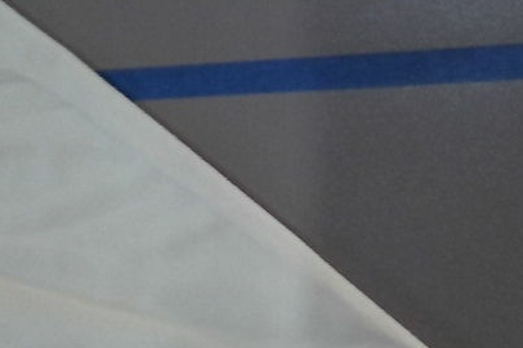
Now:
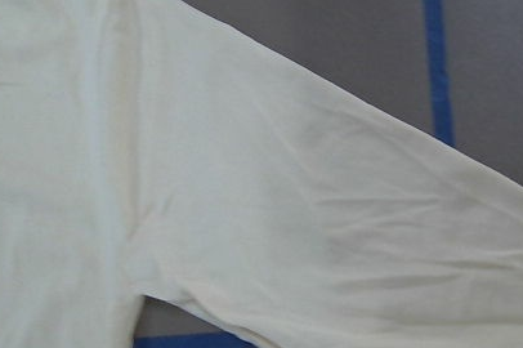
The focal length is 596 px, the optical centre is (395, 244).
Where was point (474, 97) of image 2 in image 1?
out of view
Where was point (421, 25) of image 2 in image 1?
out of view
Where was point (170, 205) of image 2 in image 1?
out of view
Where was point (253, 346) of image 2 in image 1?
out of view
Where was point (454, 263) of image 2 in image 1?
out of view
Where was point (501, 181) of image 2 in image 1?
out of view
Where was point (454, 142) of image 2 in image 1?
out of view
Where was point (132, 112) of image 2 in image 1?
out of view
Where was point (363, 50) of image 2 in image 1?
out of view
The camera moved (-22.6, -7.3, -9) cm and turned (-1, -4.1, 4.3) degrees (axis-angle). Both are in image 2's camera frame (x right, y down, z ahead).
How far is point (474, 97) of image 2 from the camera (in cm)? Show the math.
Match in image 1: out of view, so can't triangulate
Estimated depth ≈ 30.4 cm
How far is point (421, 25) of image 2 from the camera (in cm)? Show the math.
Match in image 1: out of view, so can't triangulate
Estimated depth ≈ 31.3 cm
